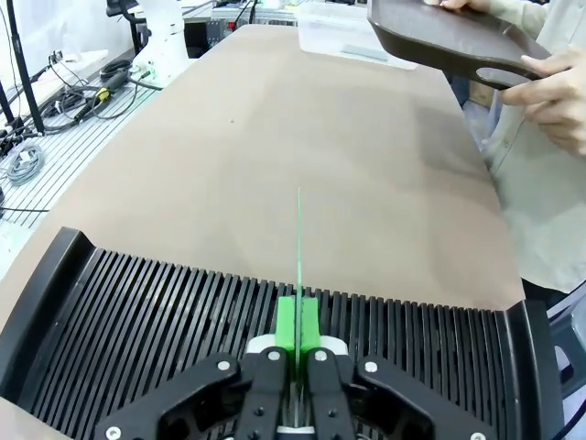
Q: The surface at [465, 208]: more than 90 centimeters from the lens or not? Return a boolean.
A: False
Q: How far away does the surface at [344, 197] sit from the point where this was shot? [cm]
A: 38.7 centimeters
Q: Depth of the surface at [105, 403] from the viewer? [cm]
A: 19.7 centimeters
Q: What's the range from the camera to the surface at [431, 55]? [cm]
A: 23.6 centimeters
